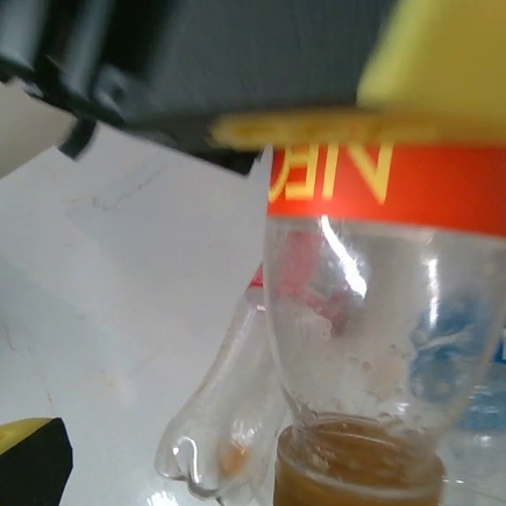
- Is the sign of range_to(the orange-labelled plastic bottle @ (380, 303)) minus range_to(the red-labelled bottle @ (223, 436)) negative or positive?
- Negative
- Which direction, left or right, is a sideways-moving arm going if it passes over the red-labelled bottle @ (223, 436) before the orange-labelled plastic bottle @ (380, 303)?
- Right
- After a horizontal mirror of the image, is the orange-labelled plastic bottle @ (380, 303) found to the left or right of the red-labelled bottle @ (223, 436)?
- Left
